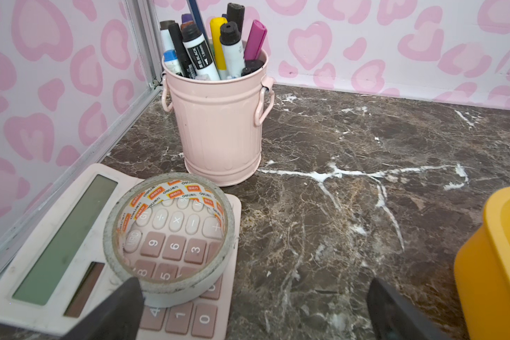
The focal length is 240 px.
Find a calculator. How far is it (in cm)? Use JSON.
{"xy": [167, 244], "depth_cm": 18.6}
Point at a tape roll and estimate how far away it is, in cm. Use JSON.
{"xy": [171, 292], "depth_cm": 14.3}
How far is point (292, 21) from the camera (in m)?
0.393
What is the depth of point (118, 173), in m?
0.221
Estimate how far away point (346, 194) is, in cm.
25.1
